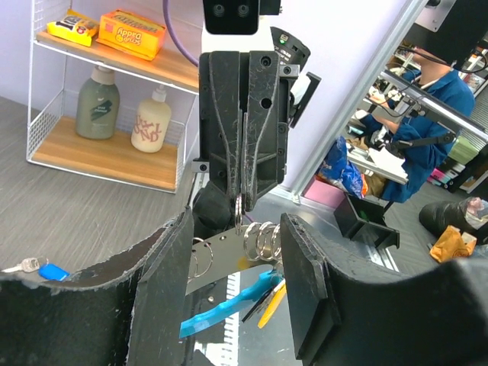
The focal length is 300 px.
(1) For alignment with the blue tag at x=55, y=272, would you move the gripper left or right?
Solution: left
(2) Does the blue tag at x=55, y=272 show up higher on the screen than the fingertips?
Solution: no
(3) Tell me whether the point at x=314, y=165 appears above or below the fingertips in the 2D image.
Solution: above
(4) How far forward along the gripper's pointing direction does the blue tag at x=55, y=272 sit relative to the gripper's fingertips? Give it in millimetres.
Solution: around 102 millimetres
